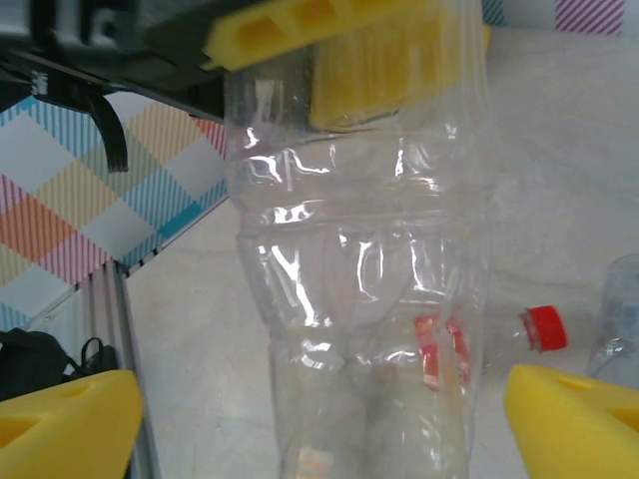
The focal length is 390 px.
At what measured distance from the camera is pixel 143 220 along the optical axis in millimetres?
685

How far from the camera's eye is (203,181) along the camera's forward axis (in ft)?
2.300

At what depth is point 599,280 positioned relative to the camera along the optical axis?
0.304 meters

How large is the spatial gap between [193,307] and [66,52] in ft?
1.496

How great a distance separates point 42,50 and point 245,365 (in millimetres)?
368

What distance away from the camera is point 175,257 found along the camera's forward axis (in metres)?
0.597

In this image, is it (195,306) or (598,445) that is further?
(195,306)

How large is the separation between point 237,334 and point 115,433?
365mm

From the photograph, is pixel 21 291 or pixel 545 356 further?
pixel 21 291

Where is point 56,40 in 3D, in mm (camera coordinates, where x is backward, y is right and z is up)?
(-79, -53, 41)

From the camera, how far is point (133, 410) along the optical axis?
0.091m

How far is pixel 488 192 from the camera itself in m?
0.389

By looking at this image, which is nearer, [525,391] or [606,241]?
[525,391]

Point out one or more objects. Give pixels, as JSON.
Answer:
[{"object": "clear bottle", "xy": [358, 278]}]

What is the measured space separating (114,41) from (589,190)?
40.6 cm

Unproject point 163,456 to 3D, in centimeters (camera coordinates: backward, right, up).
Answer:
(-38.1, -14.9, -21.2)

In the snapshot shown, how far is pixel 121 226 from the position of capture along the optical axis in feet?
2.205

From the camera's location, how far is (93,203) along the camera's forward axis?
0.631 m
